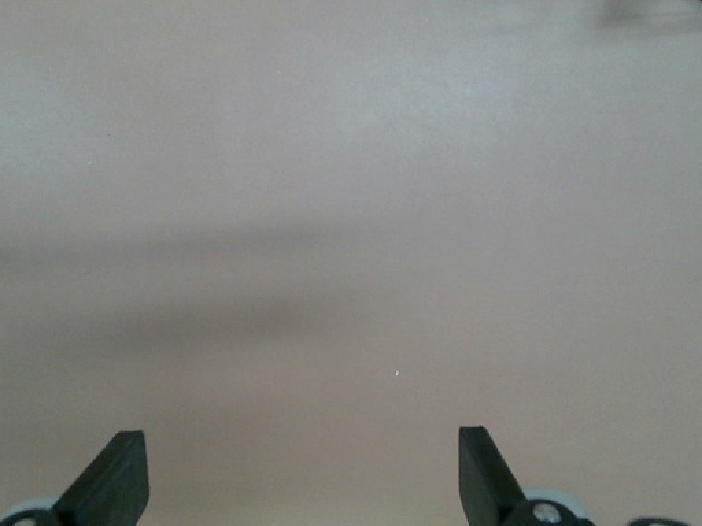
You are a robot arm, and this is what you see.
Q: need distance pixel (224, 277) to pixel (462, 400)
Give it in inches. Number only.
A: 13.0
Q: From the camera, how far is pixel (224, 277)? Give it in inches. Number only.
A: 24.8
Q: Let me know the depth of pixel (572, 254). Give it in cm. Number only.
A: 62.7
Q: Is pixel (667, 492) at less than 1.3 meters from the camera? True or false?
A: true
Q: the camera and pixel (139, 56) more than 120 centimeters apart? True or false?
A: false
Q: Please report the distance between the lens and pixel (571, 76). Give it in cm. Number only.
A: 58.2
